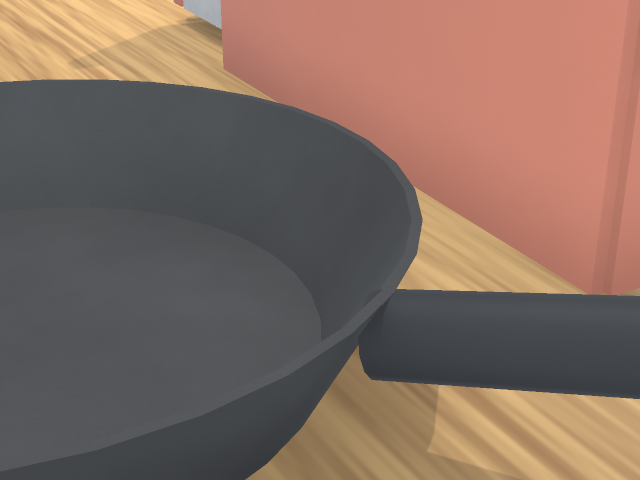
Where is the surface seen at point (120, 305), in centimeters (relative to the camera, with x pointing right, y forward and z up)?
(-6.1, 31.5, -2.0)

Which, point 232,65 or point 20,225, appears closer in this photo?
point 20,225

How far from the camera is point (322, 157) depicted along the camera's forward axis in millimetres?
340

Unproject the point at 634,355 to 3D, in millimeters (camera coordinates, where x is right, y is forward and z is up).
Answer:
(63, 206, -23)

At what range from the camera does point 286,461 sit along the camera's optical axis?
9.94 inches

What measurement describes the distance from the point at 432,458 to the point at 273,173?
134 mm

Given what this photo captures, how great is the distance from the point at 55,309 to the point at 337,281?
8.6 centimetres

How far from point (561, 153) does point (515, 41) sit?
40 millimetres

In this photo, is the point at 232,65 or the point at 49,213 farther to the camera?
the point at 232,65

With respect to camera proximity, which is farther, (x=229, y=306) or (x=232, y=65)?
(x=232, y=65)

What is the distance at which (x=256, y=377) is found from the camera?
0.28 meters

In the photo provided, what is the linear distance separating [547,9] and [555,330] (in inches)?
5.49

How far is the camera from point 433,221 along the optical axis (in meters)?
0.38

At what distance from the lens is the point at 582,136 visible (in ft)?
1.04

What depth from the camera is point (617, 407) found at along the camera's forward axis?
27.3 cm

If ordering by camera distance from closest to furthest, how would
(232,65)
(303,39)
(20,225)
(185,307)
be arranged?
(185,307)
(20,225)
(303,39)
(232,65)

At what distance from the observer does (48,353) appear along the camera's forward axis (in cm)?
29.0

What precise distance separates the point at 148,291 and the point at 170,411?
2.62 inches

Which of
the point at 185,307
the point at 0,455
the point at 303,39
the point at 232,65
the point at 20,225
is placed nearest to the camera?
the point at 0,455

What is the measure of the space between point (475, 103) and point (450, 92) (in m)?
0.01

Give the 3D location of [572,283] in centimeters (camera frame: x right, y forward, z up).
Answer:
(8.2, 33.5, -1.4)

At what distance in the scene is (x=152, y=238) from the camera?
1.174 ft

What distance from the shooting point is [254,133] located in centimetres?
36.3
